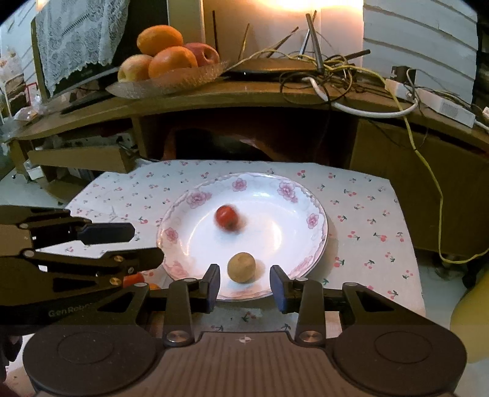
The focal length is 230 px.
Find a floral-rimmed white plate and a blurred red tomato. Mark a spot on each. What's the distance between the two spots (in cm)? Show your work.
Floral-rimmed white plate: at (318, 213), depth ≈ 23.4 cm
Blurred red tomato: at (226, 216), depth ≈ 25.2 cm
Offset across the image ≈ 9.8 cm
Depth offset = 25.2 - 23.4 = 1.8 cm
Straight-line distance = sqrt(offset across the image^2 + depth offset^2) = sqrt(9.8^2 + 1.8^2) = 10.0 cm
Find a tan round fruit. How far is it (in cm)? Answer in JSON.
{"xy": [241, 267], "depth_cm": 19.9}
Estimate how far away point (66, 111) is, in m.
0.53
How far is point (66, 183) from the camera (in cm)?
68.1
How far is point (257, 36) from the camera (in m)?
0.52
